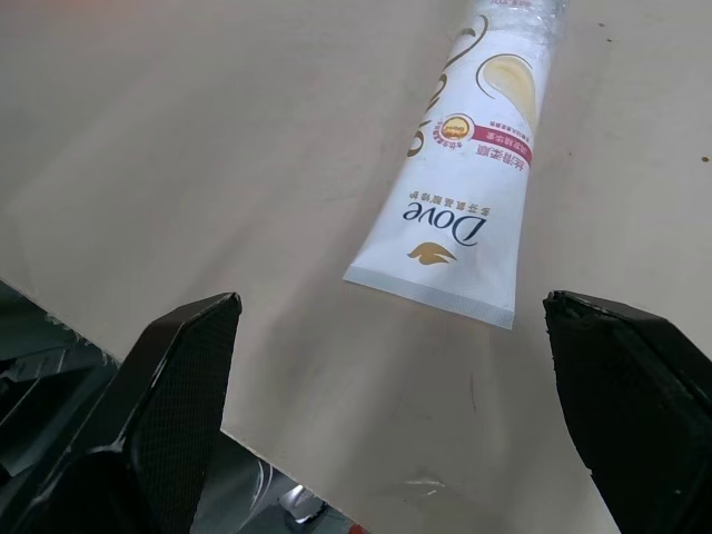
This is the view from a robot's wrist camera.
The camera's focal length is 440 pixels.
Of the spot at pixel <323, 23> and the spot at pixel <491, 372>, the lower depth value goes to the spot at pixel <491, 372>.
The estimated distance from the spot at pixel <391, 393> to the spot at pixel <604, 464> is 2.6 in.
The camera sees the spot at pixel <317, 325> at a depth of 5.7 in.
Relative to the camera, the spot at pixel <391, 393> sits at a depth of 5.2 in.
